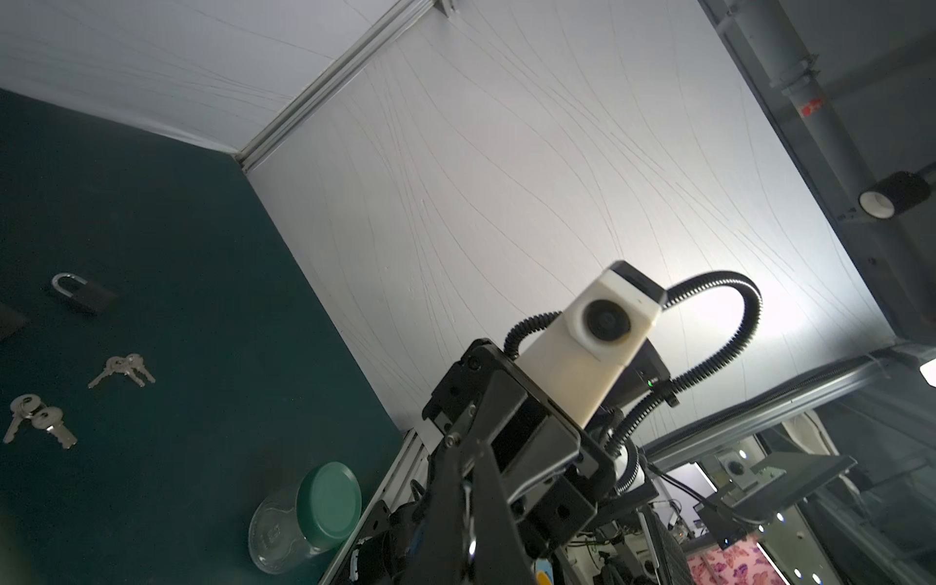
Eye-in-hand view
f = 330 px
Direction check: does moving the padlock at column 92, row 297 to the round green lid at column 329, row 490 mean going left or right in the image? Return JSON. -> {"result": "right"}
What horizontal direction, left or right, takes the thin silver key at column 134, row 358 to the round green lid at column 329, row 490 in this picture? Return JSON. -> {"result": "right"}
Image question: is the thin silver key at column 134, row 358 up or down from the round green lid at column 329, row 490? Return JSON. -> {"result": "up"}
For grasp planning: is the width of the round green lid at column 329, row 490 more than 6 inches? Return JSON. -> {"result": false}
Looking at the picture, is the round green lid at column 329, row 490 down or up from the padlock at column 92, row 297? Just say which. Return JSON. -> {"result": "down"}
